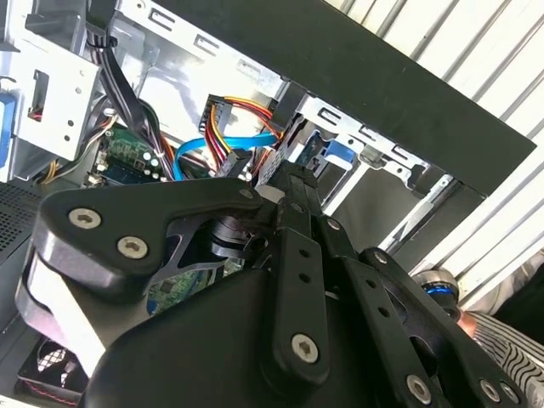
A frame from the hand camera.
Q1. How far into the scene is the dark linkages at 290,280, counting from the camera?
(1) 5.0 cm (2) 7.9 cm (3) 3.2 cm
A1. 2

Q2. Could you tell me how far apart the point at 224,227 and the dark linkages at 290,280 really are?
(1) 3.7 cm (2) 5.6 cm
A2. 1

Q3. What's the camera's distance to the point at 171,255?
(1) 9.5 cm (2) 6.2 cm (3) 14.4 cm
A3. 1

